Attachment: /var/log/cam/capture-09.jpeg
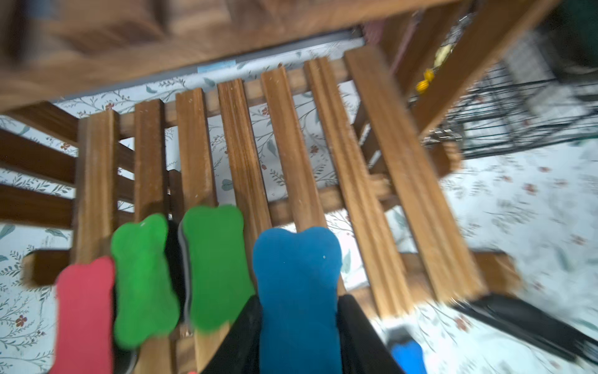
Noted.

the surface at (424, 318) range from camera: 27 centimeters
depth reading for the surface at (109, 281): 13 centimeters
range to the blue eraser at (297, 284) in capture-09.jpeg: 9 centimeters
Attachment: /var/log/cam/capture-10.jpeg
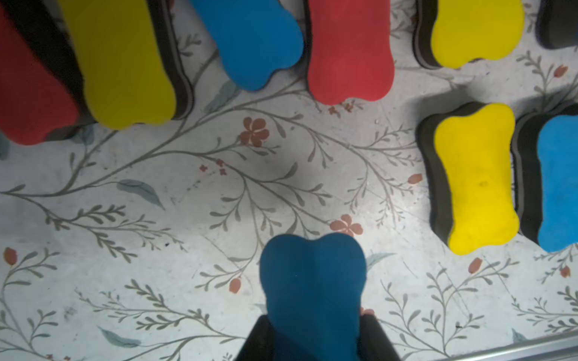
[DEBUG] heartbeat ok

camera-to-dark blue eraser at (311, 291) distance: 8 centimeters
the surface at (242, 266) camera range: 16 centimeters
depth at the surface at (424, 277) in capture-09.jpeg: 15 centimeters
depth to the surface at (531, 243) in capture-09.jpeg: 28 centimeters
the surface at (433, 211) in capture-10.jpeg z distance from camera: 14 centimeters
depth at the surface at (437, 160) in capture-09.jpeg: 16 centimeters
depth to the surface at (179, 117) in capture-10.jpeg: 13 centimeters
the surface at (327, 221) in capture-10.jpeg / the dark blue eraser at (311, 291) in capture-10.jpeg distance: 7 centimeters
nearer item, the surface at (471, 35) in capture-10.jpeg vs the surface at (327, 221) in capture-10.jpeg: the surface at (471, 35) in capture-10.jpeg
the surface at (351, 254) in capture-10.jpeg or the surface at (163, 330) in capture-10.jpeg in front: the surface at (351, 254) in capture-10.jpeg
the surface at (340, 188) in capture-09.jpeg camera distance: 17 centimeters
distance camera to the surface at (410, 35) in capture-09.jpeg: 17 centimeters
